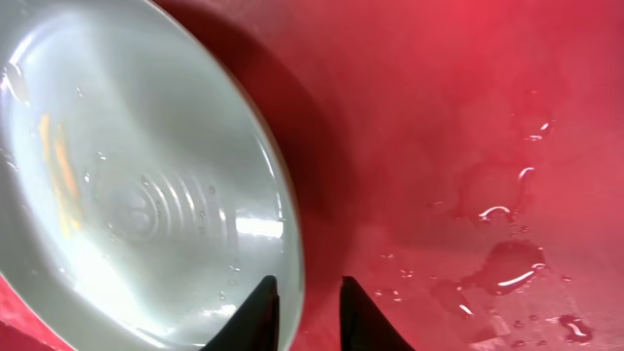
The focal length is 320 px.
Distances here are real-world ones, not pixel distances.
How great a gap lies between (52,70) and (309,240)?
0.420 feet

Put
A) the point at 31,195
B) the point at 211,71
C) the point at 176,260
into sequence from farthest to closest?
the point at 31,195 > the point at 176,260 > the point at 211,71

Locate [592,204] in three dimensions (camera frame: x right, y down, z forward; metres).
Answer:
(0.078, 0.008, 0.087)

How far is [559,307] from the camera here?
0.10 metres

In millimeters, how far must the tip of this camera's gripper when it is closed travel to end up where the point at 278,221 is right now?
31

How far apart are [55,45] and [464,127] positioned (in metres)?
0.15

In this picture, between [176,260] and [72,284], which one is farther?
[72,284]

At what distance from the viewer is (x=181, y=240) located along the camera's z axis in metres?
0.14

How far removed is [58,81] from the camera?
13.2 cm

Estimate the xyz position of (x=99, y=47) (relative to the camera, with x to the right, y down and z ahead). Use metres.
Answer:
(-0.079, -0.048, 0.118)

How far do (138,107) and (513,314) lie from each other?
153 millimetres

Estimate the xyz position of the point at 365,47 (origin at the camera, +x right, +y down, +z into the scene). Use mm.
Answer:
(16, -37, 93)

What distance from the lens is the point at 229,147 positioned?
114 millimetres

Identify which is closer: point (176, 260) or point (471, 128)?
point (471, 128)

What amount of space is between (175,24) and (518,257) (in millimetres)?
135

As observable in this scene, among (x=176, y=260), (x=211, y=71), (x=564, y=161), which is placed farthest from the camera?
(x=176, y=260)

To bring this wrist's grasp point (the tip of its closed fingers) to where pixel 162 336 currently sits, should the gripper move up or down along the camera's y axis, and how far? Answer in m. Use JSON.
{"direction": "down", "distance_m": 0.052}

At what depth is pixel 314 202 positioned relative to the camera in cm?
11.5

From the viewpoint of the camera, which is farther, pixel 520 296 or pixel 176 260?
pixel 176 260

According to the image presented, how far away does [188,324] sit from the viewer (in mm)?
156

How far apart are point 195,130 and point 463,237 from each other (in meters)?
0.10

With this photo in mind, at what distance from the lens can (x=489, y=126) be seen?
3.49 inches

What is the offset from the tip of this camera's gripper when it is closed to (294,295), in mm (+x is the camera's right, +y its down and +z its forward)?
(-6, 14, 33)

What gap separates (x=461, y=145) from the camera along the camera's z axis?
93 millimetres

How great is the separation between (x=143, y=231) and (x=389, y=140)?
0.382 ft

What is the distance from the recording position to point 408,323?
11.9 centimetres

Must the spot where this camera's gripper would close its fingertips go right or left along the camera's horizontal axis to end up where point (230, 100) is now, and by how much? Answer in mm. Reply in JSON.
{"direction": "left", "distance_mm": 27}
